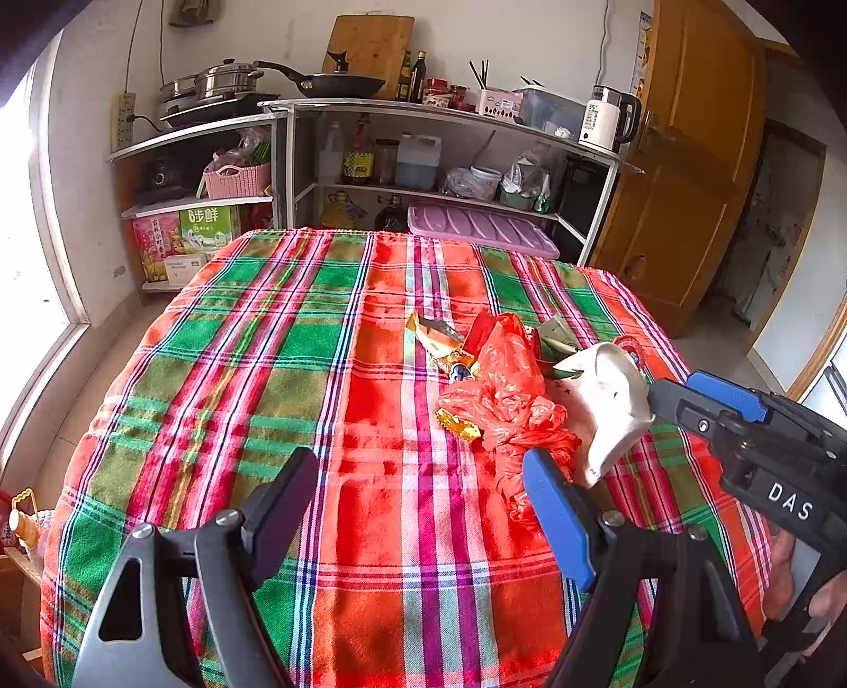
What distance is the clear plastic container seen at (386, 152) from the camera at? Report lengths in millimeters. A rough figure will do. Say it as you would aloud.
One thousand seventeen millimetres
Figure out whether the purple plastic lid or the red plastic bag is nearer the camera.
The red plastic bag
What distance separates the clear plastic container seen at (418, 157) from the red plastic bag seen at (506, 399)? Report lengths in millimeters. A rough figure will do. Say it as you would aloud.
One thousand one hundred forty-one millimetres
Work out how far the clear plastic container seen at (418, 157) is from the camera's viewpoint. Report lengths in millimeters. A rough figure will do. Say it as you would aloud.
One thousand eight millimetres
